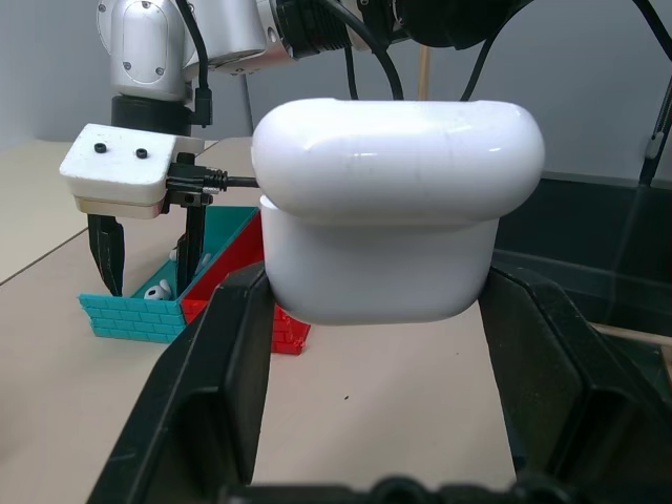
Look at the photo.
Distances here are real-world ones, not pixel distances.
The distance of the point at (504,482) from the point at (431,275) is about 13 cm.
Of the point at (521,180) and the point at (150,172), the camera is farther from the point at (150,172).
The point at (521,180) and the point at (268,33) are 23 cm apart.
